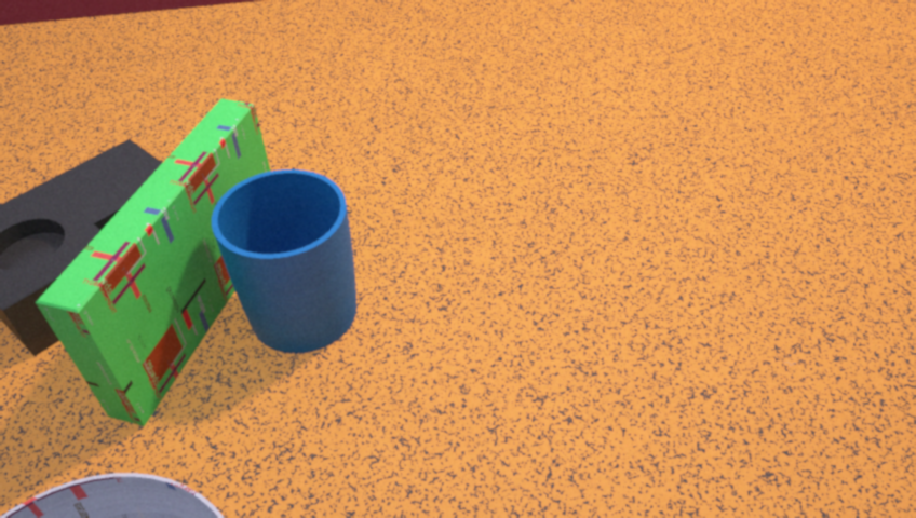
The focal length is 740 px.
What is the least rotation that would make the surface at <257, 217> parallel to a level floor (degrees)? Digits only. 89
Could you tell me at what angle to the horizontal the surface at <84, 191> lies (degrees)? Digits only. 0
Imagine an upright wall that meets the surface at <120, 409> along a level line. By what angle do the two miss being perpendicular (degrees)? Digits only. 90
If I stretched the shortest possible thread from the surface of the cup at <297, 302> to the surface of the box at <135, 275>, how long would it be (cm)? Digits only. 1.1
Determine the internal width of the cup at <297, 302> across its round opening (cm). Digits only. 5.4
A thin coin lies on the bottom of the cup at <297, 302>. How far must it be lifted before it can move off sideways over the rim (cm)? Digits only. 6.5
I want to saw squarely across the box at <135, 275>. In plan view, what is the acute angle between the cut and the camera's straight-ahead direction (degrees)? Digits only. 74
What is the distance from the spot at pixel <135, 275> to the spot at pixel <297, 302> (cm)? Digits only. 6.8
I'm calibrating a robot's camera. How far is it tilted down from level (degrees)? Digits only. 46
